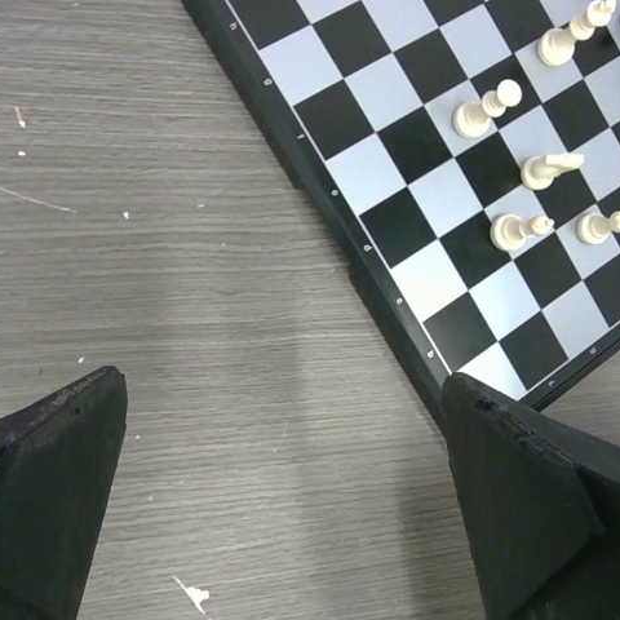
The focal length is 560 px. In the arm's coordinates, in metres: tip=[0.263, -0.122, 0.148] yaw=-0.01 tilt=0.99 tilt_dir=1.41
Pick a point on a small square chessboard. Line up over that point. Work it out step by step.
Small square chessboard: pixel (354, 74)
Spot straight below the gripper: (224, 375)
Offset right in the image ≈ 0.061 m
Offset up in the image ≈ 0.153 m
Image right, in the arm's axes = (cos(yaw), sin(yaw)) = (cos(-0.01), sin(-0.01)) = (1.000, -0.010)
Image up, in the arm's axes = (-sin(yaw), cos(yaw)) = (0.010, 1.000)
Move = offset right × image right + offset up × image up = 0.061 × (1.000, -0.010) + 0.153 × (0.010, 1.000) = (0.063, 0.152) m
New position = tip + move = (0.263, -0.122) + (0.063, 0.152) = (0.326, 0.030) m
Length of the move = √(0.063² + 0.152²) = 0.165 m
Lined up before the move (within 0.02 m)? 0.165 ≥ 0.02, so no
